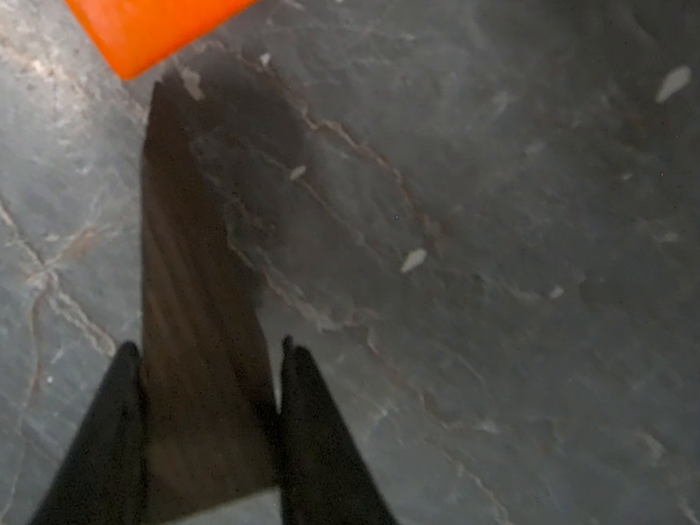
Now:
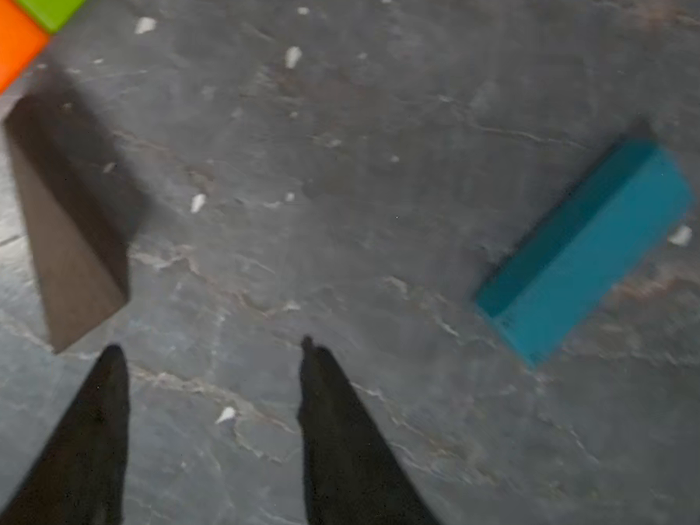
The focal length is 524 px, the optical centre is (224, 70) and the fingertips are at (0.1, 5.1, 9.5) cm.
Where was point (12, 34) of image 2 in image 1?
out of view
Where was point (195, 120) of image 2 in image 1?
[462, 140]
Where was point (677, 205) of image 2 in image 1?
out of view
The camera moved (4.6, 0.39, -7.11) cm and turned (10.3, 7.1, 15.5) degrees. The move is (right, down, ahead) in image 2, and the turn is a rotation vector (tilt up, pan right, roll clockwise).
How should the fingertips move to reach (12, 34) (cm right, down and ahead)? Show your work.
Same point in image 1: out of view, so can't triangulate
Estimated depth ≈ 12.9 cm
Right of the camera = (x - centre x) · depth / focal length = (12 - 224) · 12.9 / 524 = -5.2 cm
Down from the camera = (y - centre y) · depth / focal length = (34 - 70) · 12.9 / 524 = -0.9 cm
From the fingertips = (right, down, depth) - fingertips = (-5.2, -0.9, 12.9) - (0.1, 5.1, 9.5) = (-5.3, -6.0, 3.4) cm
Between the fingers? no
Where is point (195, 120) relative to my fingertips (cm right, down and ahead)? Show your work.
Same point in image 1: (462, 140)
Lens distortion: small
Corrected for the turn = (462, 140) rotated by (-10.3, -7.1, -15.5) degrees = (416, 175)
Disparity in x = 416 - 195 = 221 px
Pixels from centre = 416 - 224 = 192 px
Depth = (focal length · move right - pixels from centre · move ahead) / disparity = (524 · 4.6 - 192 · (-7.11)) / 221 = (2410.4 - (-1365.12)) / 221 = 3775.52 / 221 = 17.1 cm
Right of the camera = (x - centre x) · depth / focal length = (195 - 224) · 17.1 / 524 = -0.9 cm
Down from the camera = (y - centre y) · depth / focal length = (120 - 70) · 17.1 / 524 = 1.6 cm
From the fingertips = (right, down, depth) - fingertips = (-0.9, 1.6, 17.1) - (0.1, 5.1, 9.5) = (-1.0, -3.5, 7.6) cm
Between the fingers? no
